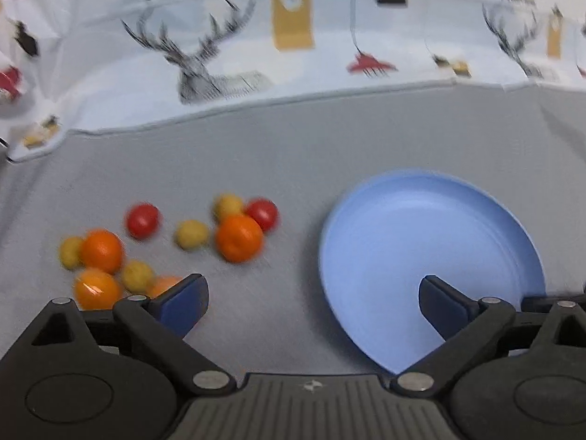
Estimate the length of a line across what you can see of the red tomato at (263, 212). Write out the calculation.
True span ≈ 3.0 cm
Edge pixels: (251, 200), (275, 224)
Span in pixels = √((275 - 251)² + (224 - 200)²) = 34 px
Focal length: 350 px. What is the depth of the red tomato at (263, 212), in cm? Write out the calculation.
Depth = focal length · true span / span in pixels = 350 · 3.0 / 34 = 30.9 cm
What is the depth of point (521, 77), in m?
0.543
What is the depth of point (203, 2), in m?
0.422
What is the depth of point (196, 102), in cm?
40.6
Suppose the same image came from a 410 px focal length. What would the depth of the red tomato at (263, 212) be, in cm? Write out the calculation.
Depth = focal length · true span / span in pixels = 410 · 3.0 / 34 = 36.2 cm
